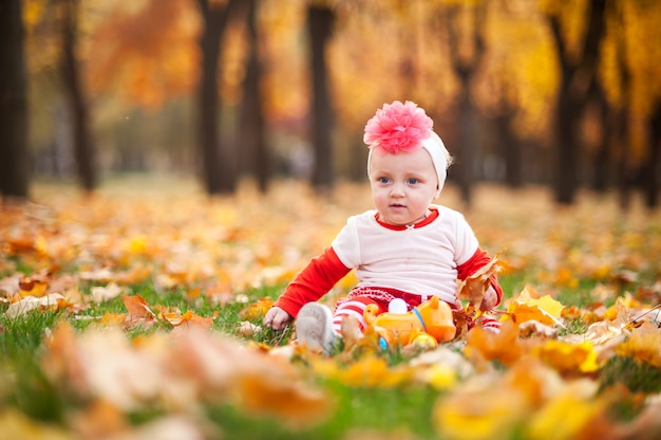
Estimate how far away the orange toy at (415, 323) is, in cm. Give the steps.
Edges: (364, 330), (453, 321)
Actual span ~ 36.7 cm
Span in pixels = sqrt((453 - 364)**2 + (330 - 321)**2) = 89 px
Focal length ~ 680 px
Distance = focal length * actual span / span in pixels = 680 * 36.7 / 89 = 280.4 cm
